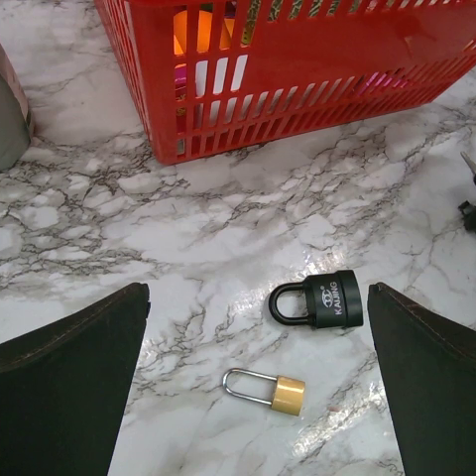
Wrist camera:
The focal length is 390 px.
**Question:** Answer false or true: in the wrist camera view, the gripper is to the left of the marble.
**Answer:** False

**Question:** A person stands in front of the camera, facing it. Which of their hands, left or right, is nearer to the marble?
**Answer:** Right

